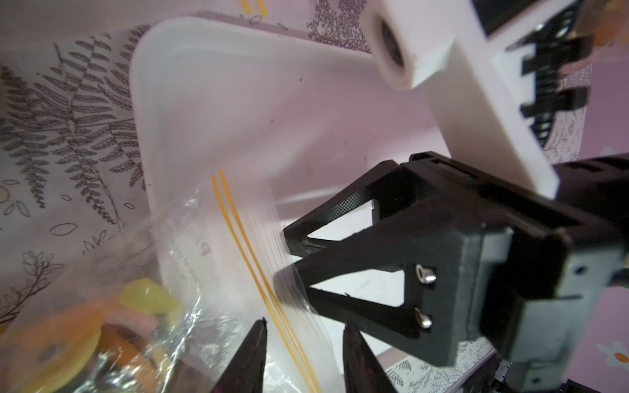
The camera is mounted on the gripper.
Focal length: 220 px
Which side of the fingers is the ziploc bag at (145, 317) on, and how far over?
a) left by 9.3 cm b) right by 9.3 cm

a

Estimate the vertical offset, in the gripper's frame, from the end-effector axis to the white tray at (232, 89).
a) up by 8.6 cm b) down by 8.6 cm

a

Depth to the white tray at (232, 89), please.
a) 5.5 cm b) 20.8 cm c) 8.6 cm d) 13.3 cm

d

Please say whether the white tray at (232, 89) lies to the right of the robot's hand.
a) No b) Yes

a

